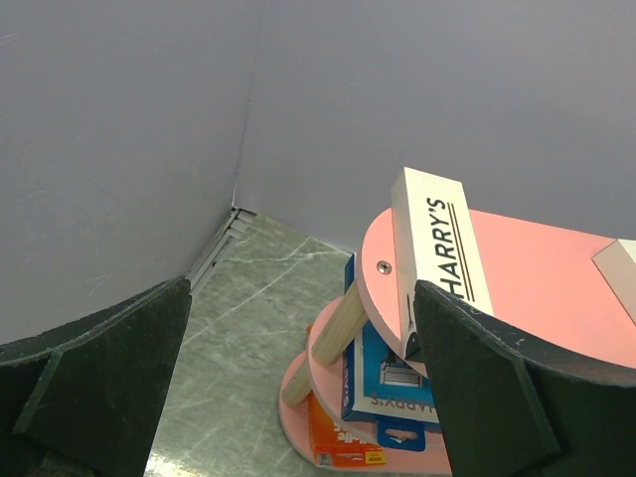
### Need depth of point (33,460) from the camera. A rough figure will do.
0.07 m

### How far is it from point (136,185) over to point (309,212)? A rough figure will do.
0.39 m

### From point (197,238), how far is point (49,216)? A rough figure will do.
0.37 m

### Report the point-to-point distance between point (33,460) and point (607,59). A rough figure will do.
0.58 m

